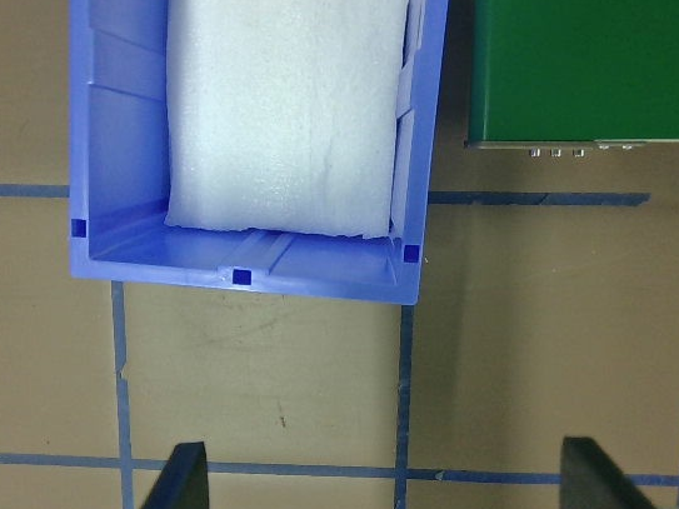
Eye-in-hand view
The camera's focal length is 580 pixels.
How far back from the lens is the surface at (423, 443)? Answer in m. approximately 0.497 m
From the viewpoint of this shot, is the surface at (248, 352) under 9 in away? no
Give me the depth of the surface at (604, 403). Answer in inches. approximately 19.1 in
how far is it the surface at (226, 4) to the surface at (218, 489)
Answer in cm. approximately 39.8 cm
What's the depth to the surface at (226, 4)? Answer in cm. approximately 40.3 cm
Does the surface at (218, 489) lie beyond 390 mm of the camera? yes
